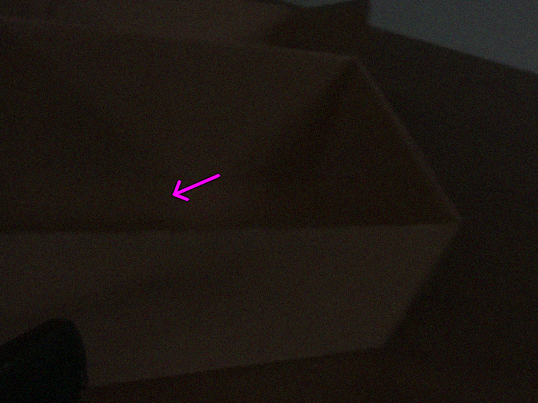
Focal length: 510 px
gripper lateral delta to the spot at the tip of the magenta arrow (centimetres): 10.1 to the left
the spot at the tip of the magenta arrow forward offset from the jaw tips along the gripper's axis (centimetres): 20.3
